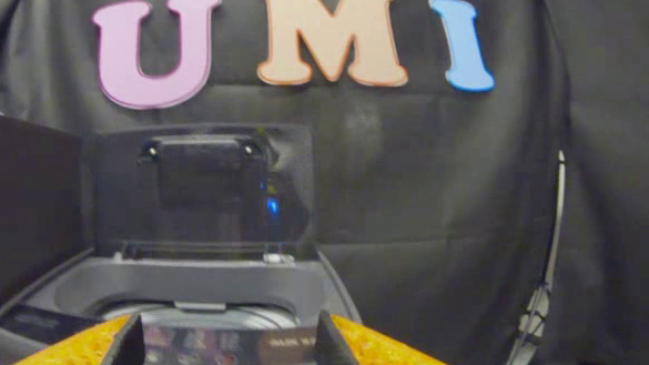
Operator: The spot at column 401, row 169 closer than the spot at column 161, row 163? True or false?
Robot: False.
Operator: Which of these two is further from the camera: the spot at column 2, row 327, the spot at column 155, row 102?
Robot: The spot at column 155, row 102.
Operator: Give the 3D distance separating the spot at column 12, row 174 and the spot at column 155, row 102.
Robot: 0.435 meters.
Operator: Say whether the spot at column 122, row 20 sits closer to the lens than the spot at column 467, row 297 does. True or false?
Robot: True.
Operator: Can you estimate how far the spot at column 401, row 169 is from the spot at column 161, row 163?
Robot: 0.491 meters.
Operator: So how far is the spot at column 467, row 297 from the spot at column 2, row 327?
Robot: 0.930 meters.
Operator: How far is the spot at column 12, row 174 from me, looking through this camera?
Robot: 0.280 meters.
